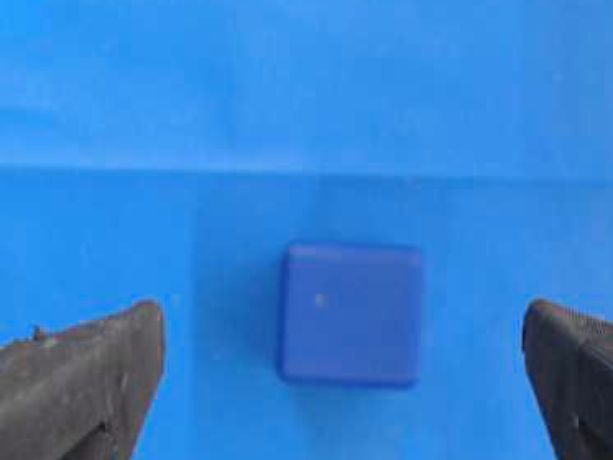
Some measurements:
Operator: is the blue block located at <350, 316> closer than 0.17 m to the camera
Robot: nope
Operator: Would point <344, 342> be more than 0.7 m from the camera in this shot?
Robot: nope
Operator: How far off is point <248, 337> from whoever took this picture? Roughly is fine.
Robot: 0.33 m
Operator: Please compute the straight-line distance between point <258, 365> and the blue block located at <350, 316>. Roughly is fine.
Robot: 0.05 m
